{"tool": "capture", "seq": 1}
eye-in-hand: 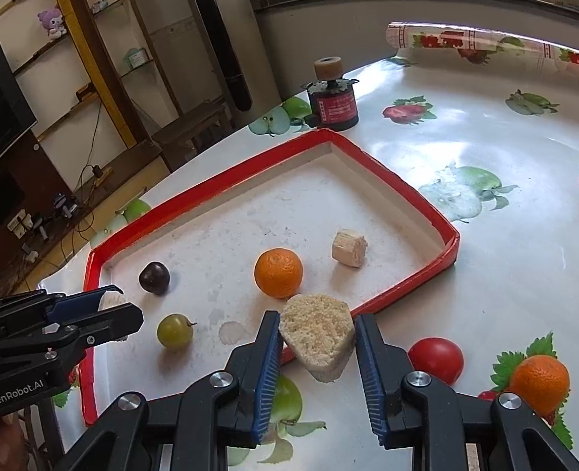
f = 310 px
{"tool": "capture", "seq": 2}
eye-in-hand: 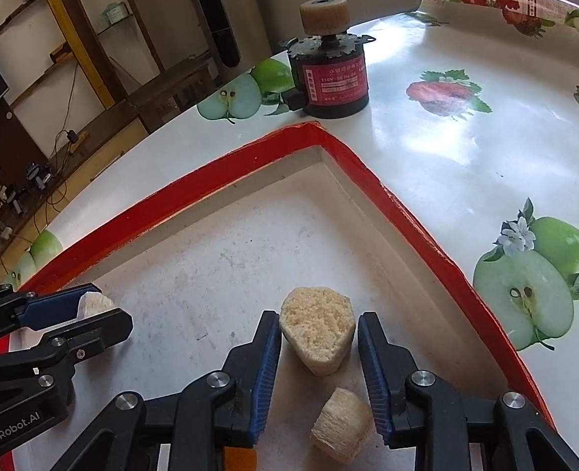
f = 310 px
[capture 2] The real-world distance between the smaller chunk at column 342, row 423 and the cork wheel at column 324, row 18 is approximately 22.2 centimetres.
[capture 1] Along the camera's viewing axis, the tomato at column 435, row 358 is 14.0 centimetres out.
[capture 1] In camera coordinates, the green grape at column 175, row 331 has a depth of 20.5 centimetres.
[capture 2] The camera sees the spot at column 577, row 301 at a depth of 10.3 centimetres.
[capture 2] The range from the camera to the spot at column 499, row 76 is 22.3 centimetres.
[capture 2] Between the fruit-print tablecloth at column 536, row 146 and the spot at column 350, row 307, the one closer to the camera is the spot at column 350, row 307.
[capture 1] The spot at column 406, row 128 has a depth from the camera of 34.0 centimetres.
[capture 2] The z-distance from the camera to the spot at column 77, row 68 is 132.4 centimetres.
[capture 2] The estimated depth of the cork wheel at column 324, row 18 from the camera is 16.9 centimetres.
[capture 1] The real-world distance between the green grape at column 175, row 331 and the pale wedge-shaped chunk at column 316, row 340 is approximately 14.1 centimetres.
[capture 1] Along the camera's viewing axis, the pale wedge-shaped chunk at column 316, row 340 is 10.4 centimetres out.
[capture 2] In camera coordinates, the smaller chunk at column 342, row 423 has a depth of 9.0 centimetres.
